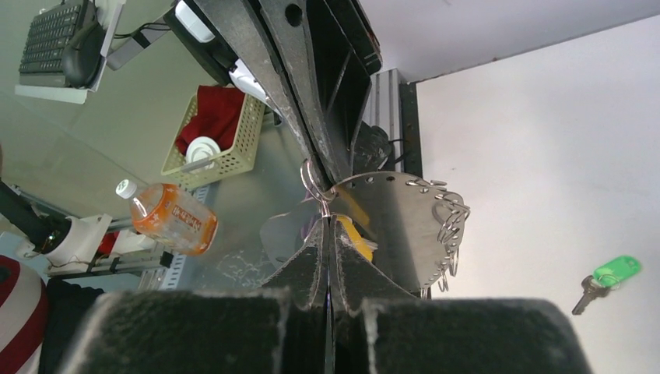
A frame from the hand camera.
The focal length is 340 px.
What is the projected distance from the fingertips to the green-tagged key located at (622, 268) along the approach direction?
8.5 centimetres.
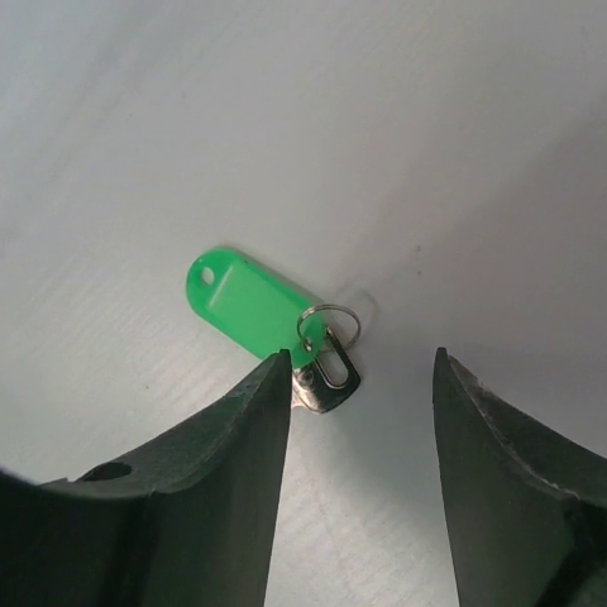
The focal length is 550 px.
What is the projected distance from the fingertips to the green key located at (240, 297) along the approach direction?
2.5 centimetres.
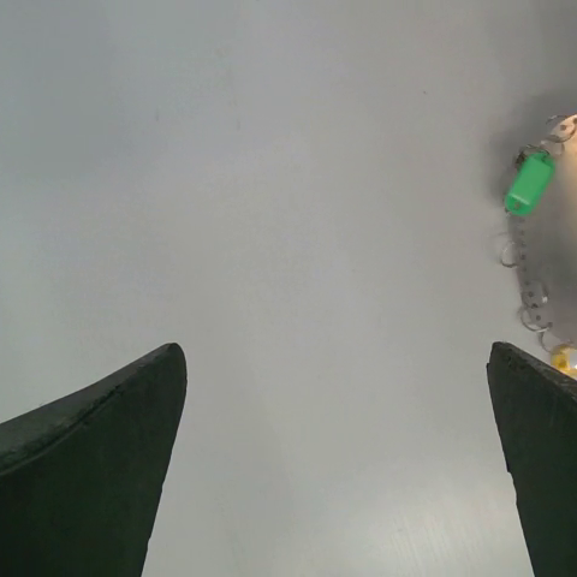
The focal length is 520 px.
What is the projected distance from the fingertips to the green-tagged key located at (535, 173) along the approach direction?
23.4 centimetres.
